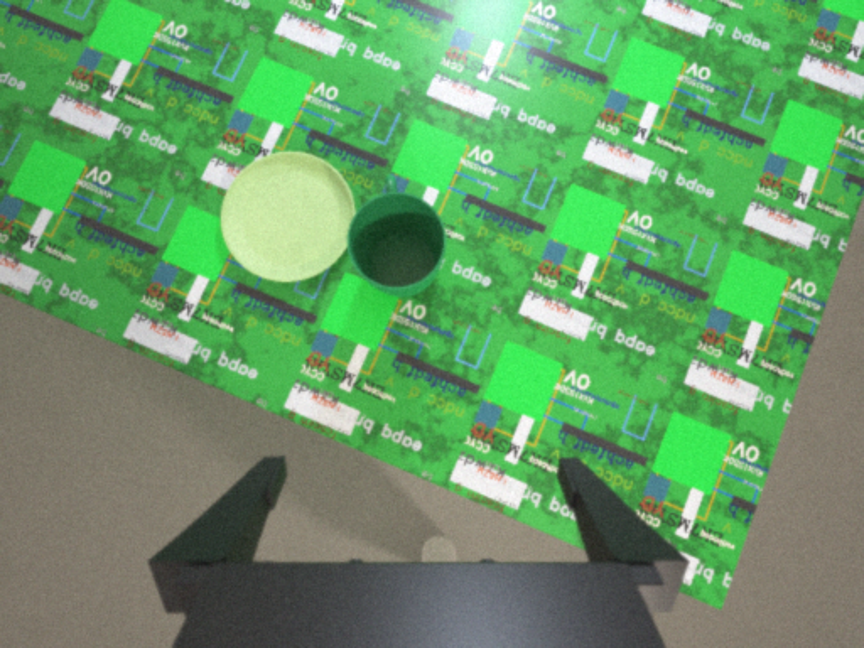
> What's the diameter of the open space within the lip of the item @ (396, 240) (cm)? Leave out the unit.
8.6
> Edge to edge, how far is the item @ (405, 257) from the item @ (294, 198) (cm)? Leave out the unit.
2.3
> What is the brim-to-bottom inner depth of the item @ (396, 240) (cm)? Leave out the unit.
9.3
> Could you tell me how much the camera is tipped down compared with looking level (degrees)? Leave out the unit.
84
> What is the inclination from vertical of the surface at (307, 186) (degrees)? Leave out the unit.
90
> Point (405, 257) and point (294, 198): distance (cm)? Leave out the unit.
14.3
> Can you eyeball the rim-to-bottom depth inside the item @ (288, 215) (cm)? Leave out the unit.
1.0
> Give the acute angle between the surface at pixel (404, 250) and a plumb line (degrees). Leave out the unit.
90
